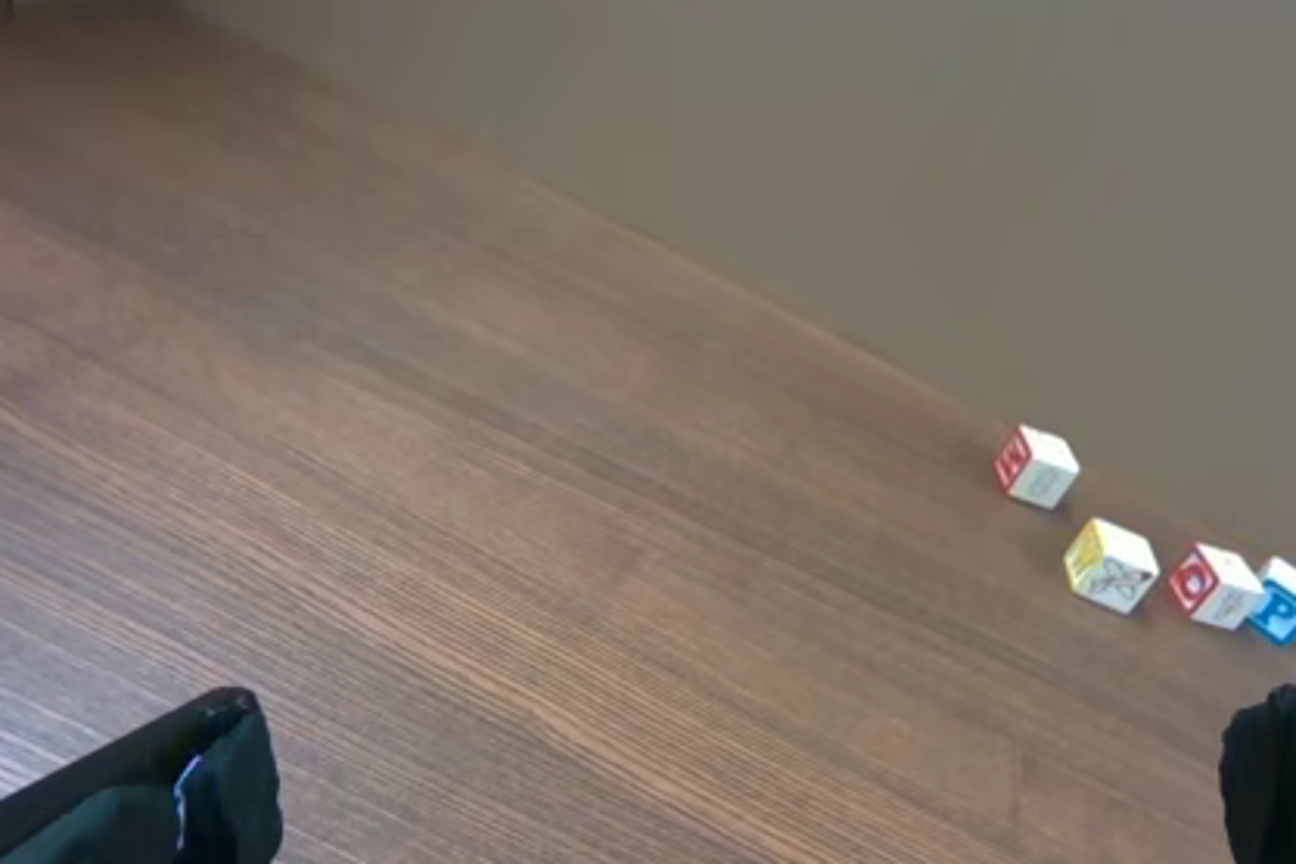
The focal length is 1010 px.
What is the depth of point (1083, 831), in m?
0.357
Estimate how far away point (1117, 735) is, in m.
0.412
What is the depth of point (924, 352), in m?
0.626
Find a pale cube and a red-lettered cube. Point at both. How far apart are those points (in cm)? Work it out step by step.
Pale cube: at (1111, 557), depth ≈ 48.2 cm
Red-lettered cube: at (1033, 461), depth ≈ 53.7 cm
Gap across the image ≈ 4.8 cm
Depth gap = 53.7 - 48.2 = 5.5 cm
Total distance = √(gap across the image² + depth gap²) = √(4.8² + 5.5²) = 7.3 cm
